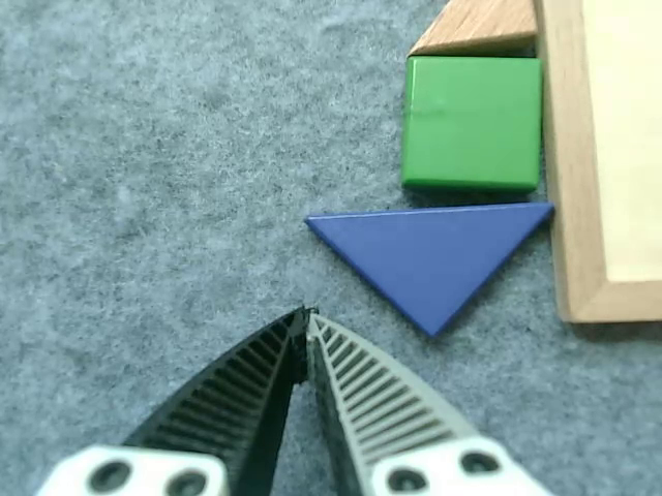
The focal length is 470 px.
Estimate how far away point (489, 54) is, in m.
0.122
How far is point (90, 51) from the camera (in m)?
0.136
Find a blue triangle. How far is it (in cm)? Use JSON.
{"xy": [434, 249], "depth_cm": 11.6}
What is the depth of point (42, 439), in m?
0.131
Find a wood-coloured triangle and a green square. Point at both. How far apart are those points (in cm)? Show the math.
Wood-coloured triangle: pixel (486, 29), depth ~ 11.9 cm
Green square: pixel (473, 121), depth ~ 11.7 cm
Difference in the image plane ~ 2.4 cm
Depth difference = 11.9 - 11.7 = 0.2 cm
Total distance = sqrt(difference in the image plane**2 + depth difference**2) = sqrt(2.4**2 + 0.2**2) = 2.4 cm
